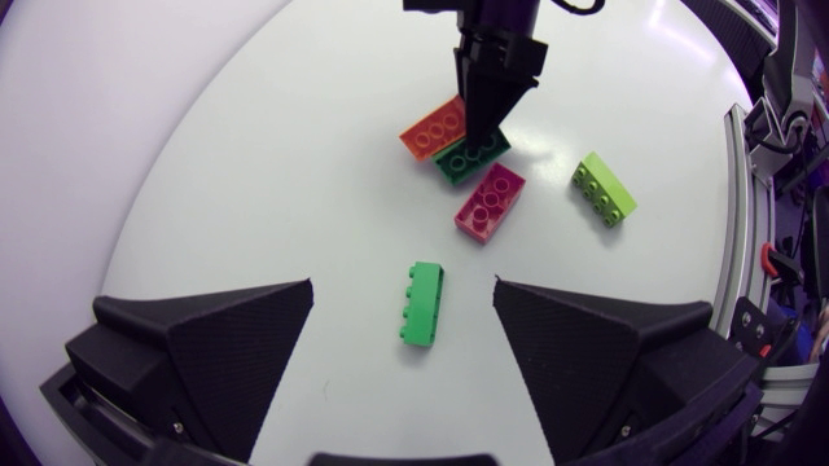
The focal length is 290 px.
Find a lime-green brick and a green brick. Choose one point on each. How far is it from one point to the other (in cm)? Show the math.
Lime-green brick: at (605, 190), depth ~ 20.1 cm
Green brick: at (424, 302), depth ~ 21.0 cm
Gap across the image ~ 17.4 cm
Depth gap = 21.0 - 20.1 = 0.9 cm
Distance = sqrt(gap across the image**2 + depth gap**2) = sqrt(17.4**2 + 0.9**2) = 17.4 cm
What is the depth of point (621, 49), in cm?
27.8
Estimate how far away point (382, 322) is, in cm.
24.0
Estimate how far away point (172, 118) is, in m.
0.46
